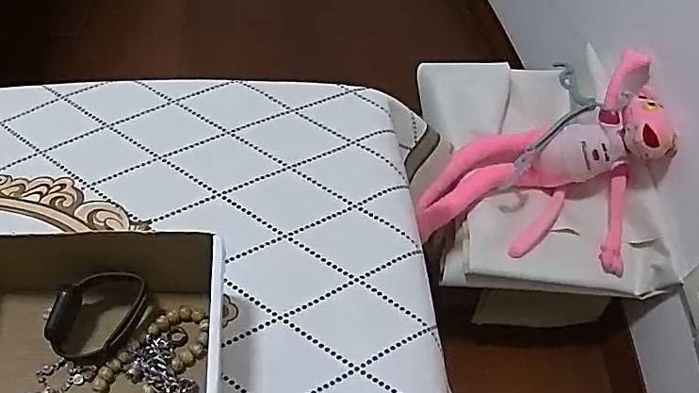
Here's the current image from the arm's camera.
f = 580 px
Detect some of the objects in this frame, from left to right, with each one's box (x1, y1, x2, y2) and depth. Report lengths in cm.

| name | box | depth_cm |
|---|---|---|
| black fitness band | [43, 272, 151, 364] | 35.5 |
| pink panther plush toy | [418, 50, 677, 276] | 67.5 |

